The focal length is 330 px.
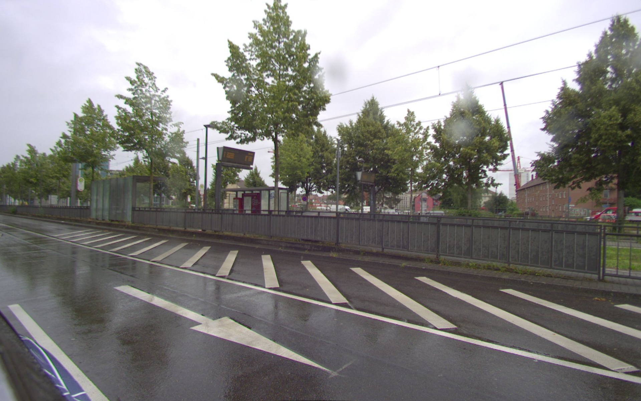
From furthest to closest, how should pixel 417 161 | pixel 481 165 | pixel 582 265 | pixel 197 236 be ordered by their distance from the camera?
pixel 481 165 > pixel 417 161 > pixel 197 236 > pixel 582 265

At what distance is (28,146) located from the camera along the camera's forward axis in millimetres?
37312

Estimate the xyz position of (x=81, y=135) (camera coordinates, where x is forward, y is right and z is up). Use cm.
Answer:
(2412, -1695, 449)

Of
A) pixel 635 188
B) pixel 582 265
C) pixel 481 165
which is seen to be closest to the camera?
pixel 582 265

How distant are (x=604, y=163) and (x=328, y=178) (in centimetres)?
2431

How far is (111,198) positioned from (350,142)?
21942 mm

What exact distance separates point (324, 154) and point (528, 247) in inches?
1365

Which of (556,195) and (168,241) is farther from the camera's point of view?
(556,195)

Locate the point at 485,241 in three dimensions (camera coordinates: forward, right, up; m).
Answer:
(6.94, 3.53, -0.84)

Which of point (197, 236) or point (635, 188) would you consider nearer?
point (197, 236)

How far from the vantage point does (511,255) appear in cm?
662

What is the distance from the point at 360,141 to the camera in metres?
33.6

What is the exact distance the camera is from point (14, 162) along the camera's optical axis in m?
44.3

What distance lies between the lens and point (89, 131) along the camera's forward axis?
23.5 meters

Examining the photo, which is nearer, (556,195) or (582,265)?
(582,265)

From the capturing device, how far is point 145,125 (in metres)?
17.0

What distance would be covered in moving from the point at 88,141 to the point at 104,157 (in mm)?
1582

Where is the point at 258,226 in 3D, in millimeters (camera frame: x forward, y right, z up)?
(11616, -1975, -921)

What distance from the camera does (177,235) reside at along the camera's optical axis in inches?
588

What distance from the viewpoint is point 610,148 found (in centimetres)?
2167

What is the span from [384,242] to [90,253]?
30.1 feet

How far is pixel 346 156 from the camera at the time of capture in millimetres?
35510

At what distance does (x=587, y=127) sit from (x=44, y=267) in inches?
1289
